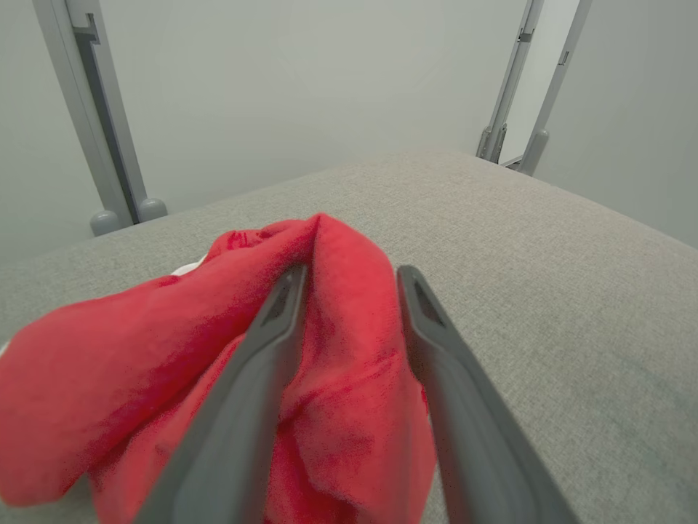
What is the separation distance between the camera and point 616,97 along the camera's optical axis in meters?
0.682

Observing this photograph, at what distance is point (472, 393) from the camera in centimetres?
6.8

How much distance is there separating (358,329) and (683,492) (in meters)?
0.212

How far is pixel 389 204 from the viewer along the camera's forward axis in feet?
1.194

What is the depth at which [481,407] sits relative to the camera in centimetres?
6.5

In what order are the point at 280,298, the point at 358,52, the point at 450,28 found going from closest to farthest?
1. the point at 280,298
2. the point at 358,52
3. the point at 450,28

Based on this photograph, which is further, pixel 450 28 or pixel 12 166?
pixel 450 28

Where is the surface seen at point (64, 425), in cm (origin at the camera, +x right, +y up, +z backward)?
(-9.8, -5.6, -12.3)

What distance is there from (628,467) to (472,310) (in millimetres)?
119

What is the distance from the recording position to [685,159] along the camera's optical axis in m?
0.625

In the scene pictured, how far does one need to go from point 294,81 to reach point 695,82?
2.371ft

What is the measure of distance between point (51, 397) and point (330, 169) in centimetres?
36.4

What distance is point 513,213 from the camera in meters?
0.372

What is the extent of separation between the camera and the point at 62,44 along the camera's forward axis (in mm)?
415

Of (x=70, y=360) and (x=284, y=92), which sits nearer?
(x=70, y=360)

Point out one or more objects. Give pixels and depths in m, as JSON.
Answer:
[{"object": "grey worktop", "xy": [590, 292], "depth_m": 0.279}, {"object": "crumpled red garment", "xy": [117, 364], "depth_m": 0.120}]

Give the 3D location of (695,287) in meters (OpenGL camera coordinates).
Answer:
(0.313, -0.023, -0.299)

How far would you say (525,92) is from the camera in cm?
105.4
